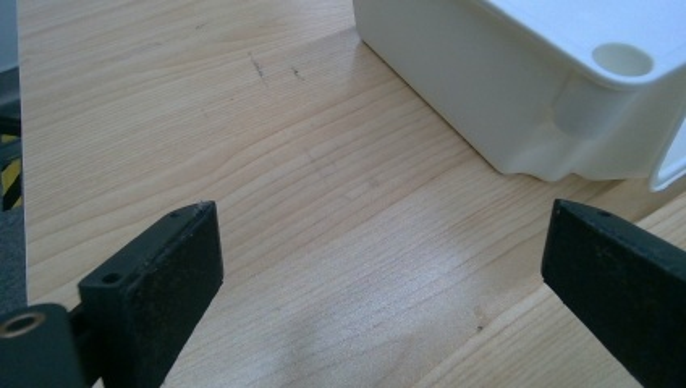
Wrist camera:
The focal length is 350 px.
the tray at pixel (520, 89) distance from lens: 0.14 m.
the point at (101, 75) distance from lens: 0.24 m.
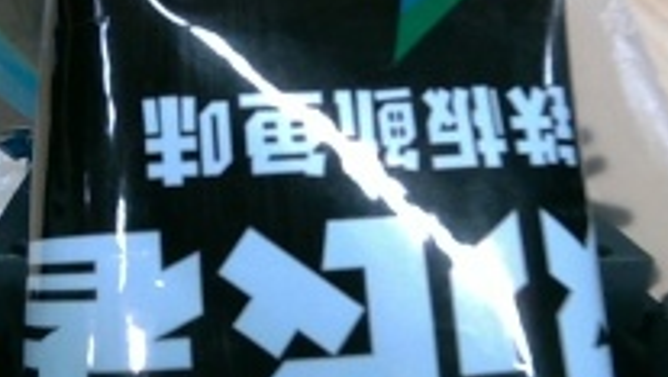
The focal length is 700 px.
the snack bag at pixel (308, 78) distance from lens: 0.06 m.
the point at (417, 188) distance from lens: 0.07 m.
